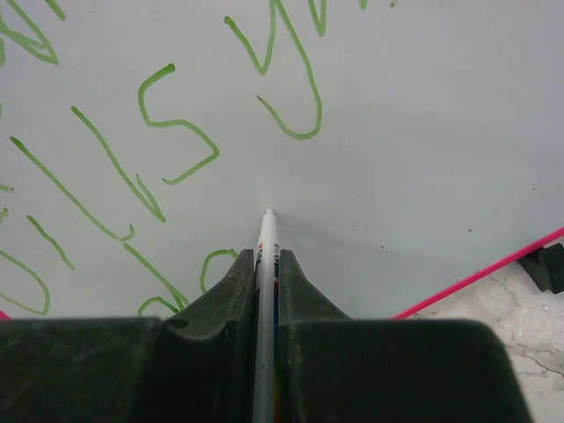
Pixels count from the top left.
Input: In terms of distance from the camera, by what margin does the spot at pixel x=411, y=299 exceed the spot at pixel x=139, y=77 in cm? Roughly is fine.
Output: 7
Input: Check whether the distance from the camera to the spot at pixel x=527, y=282 exceeds 31 cm.
Output: no
Input: Report the depth value at the spot at pixel x=439, y=54. I need it in cm. Roughly is fine.
Output: 16
Input: The spot at pixel x=493, y=153 — depth in cm? Roughly is fine.
Output: 18
